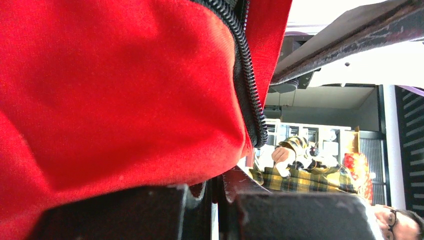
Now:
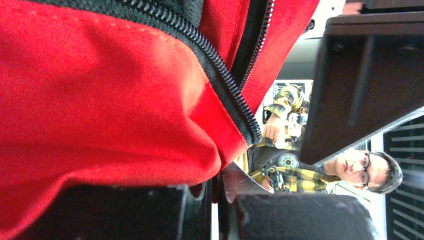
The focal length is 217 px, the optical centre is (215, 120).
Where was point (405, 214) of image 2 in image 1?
on the gripper
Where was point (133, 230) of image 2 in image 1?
on the gripper
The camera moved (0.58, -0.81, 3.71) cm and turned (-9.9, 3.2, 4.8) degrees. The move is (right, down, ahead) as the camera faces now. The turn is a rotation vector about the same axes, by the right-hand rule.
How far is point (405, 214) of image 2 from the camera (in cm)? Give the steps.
Match in image 1: it moves with the camera, so can't triangulate
Depth by eye ≈ 3.1 cm
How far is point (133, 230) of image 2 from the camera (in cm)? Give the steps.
Match in image 1: it moves with the camera, so can't triangulate
Depth by eye ≈ 3.6 cm
